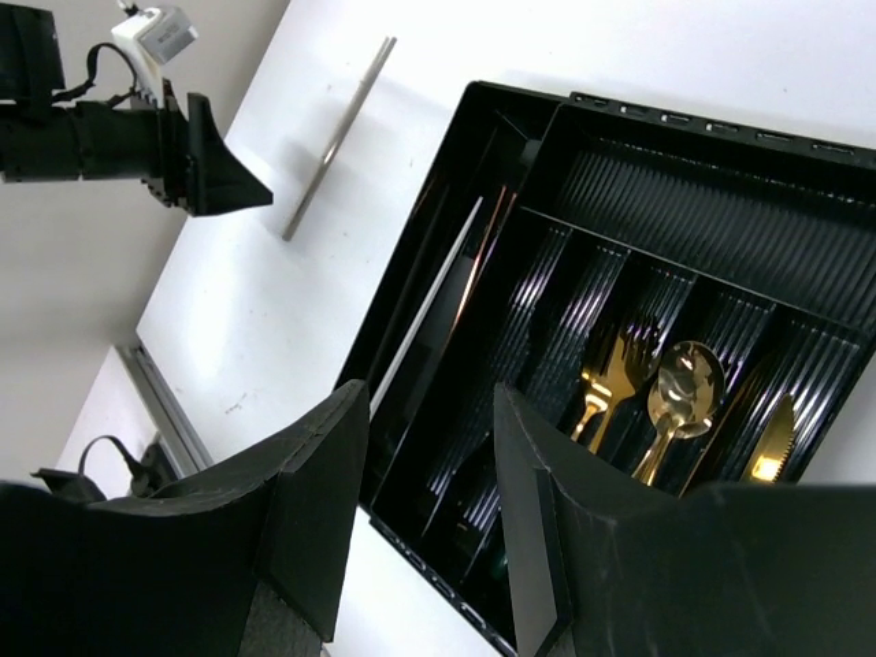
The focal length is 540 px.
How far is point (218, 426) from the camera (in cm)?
60.1
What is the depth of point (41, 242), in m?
0.637
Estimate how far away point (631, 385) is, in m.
0.329
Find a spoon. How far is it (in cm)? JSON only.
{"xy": [686, 396], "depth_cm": 29.3}
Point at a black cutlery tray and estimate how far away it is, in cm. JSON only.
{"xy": [726, 236], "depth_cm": 32.4}
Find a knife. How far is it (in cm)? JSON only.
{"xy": [764, 466], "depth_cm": 28.4}
